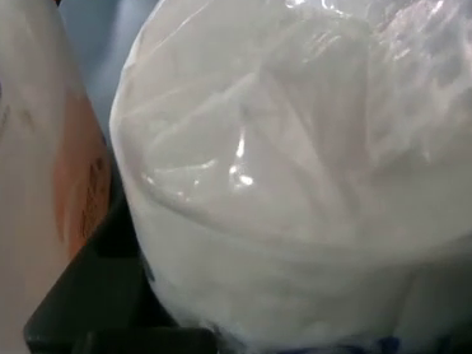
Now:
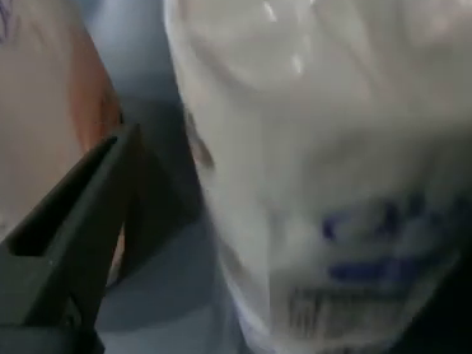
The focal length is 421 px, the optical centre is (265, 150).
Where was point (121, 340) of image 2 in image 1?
out of view
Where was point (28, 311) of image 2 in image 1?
on the gripper
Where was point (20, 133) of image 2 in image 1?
out of view
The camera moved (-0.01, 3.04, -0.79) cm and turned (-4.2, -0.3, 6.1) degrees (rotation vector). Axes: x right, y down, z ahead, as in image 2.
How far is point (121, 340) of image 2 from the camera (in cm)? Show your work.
Match in image 1: out of view, so can't triangulate
Estimated depth ≈ 18.0 cm
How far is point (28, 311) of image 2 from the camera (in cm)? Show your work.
Match in image 1: it moves with the camera, so can't triangulate
Estimated depth ≈ 6.9 cm
